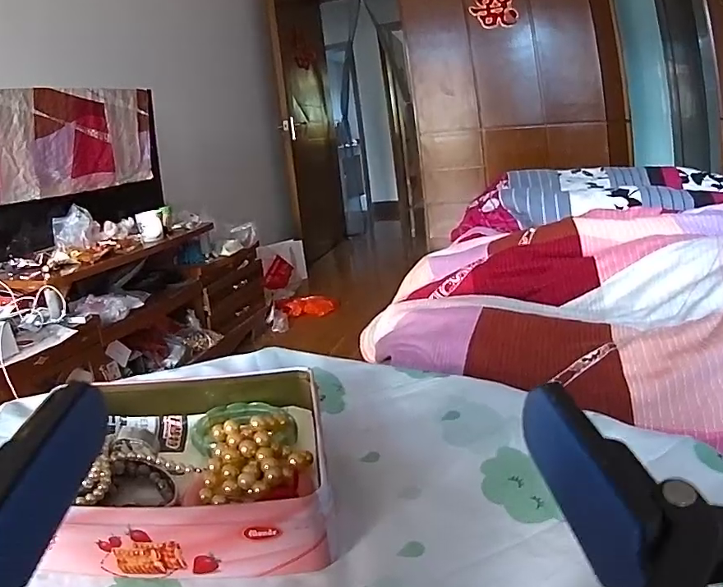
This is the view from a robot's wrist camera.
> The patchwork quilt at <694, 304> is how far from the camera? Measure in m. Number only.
0.526
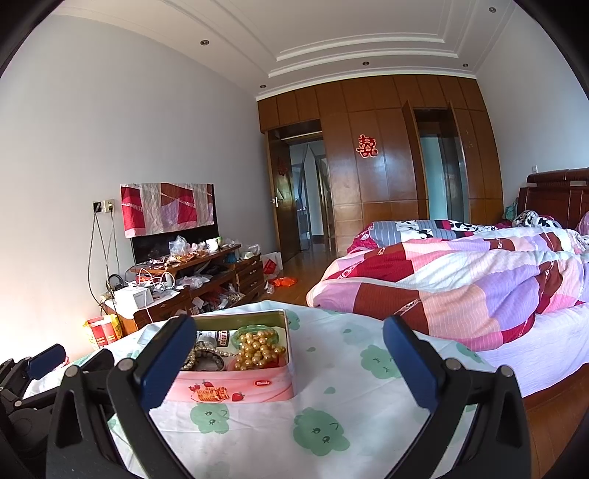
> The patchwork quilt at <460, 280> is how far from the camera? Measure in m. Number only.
0.475
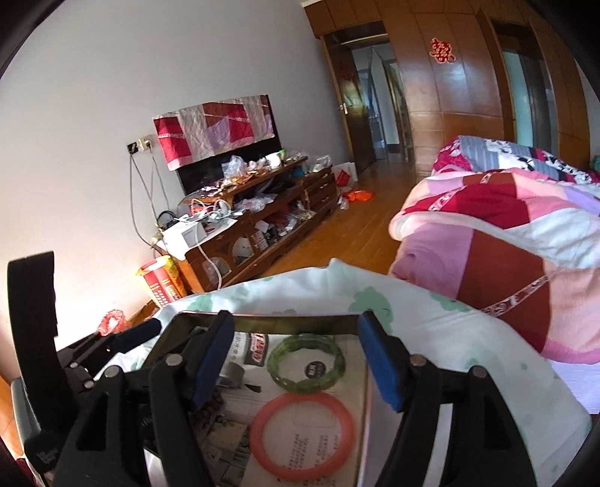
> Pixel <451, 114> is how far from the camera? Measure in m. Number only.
1.738
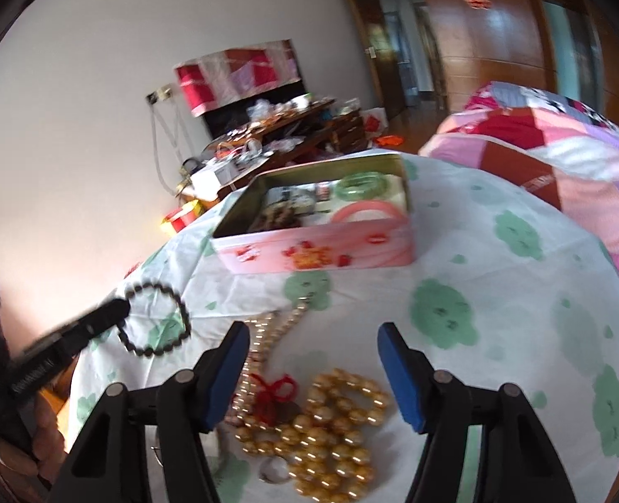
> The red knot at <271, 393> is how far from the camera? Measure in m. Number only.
0.142
